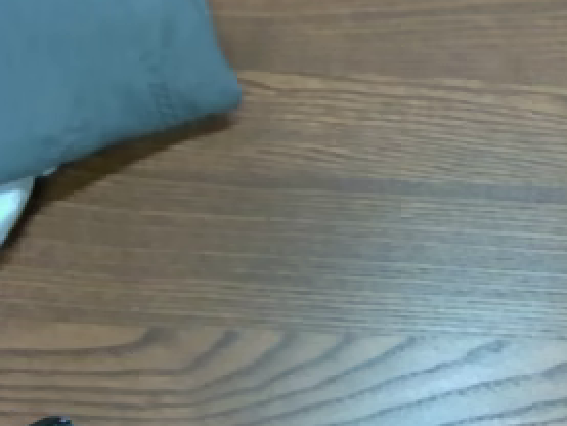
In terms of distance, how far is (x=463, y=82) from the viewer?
403mm

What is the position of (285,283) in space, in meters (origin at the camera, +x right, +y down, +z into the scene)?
(0.003, 0.038, 0.358)

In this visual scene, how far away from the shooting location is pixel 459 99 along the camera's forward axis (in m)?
0.398

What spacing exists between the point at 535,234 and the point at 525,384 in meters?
0.085

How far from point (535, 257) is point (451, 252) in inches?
1.86

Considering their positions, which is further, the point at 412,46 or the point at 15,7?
the point at 412,46

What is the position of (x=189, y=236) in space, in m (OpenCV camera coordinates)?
(-0.049, 0.013, 0.374)

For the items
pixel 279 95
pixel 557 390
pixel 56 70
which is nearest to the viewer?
pixel 557 390

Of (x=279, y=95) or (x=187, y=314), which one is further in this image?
(x=279, y=95)

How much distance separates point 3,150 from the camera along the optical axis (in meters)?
0.347

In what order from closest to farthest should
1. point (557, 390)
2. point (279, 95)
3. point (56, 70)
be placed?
point (557, 390)
point (56, 70)
point (279, 95)

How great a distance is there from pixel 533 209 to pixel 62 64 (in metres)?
0.260

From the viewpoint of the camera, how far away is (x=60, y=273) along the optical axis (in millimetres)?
370

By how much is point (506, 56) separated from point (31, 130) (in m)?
0.276

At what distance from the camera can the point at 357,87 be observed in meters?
0.407

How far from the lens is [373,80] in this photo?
1.339ft

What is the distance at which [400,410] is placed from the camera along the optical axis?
326 millimetres

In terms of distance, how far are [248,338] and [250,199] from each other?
0.079 metres

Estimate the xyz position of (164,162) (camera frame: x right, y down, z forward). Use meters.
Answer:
(-0.064, -0.028, 0.394)

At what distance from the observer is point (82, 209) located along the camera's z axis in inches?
15.15

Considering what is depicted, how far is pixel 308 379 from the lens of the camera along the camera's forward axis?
33.6 cm

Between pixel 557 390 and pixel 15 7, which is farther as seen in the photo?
pixel 15 7

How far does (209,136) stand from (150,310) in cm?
10.6
